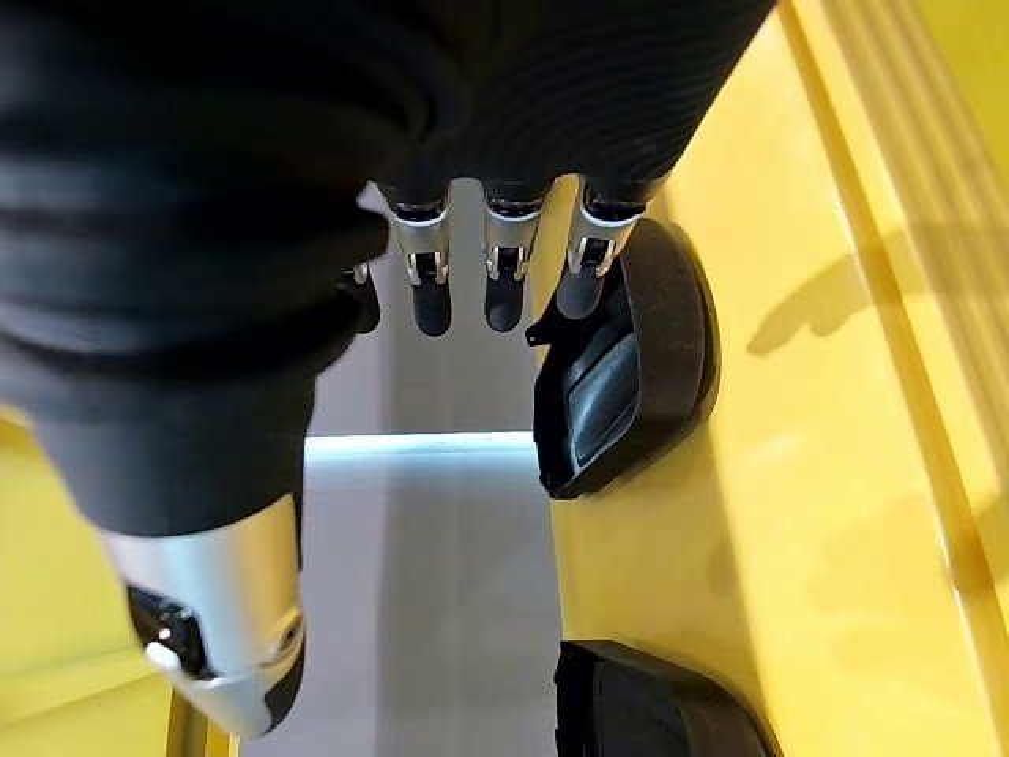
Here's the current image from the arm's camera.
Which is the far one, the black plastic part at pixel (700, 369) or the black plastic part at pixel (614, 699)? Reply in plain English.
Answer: As for the black plastic part at pixel (700, 369) and the black plastic part at pixel (614, 699), the farther away is the black plastic part at pixel (614, 699).
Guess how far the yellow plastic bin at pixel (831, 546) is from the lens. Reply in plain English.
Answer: From the viewpoint of this photo, the yellow plastic bin at pixel (831, 546) is 171 mm away.
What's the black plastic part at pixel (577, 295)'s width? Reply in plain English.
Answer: The black plastic part at pixel (577, 295) is roughly 15 mm across.
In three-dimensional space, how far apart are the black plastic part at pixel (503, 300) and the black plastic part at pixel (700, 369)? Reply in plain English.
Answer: Going straight from the black plastic part at pixel (503, 300) to the black plastic part at pixel (700, 369) covers 108 mm.
